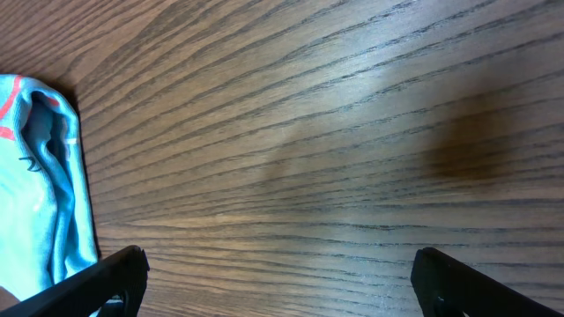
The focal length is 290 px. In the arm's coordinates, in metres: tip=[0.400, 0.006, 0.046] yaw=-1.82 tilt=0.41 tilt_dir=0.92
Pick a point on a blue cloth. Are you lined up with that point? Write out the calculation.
Blue cloth: pixel (48, 247)
Spot straight below the gripper: (320, 199)
Error right in the picture ≈ -0.201 m
Error up in the picture ≈ -0.065 m
Picture right, in the arm's axes = (cos(yaw), sin(yaw)) = (cos(-1.82), sin(-1.82)) = (-0.247, -0.969)
Picture up, in the arm's axes = (-sin(yaw), cos(yaw)) = (0.969, -0.247)
Move = error right × picture right + error up × picture up = -0.201 × (-0.247, -0.969) + (-0.065) × (0.969, -0.247) = (-0.013, 0.211) m
Target = tip + move = (0.400, 0.006) + (-0.013, 0.211) = (0.387, 0.217) m
Distance to move = √((-0.013)² + 0.211²) = 0.211 m
Lined up (within 0.02 m)? 0.211 ≥ 0.02, so no
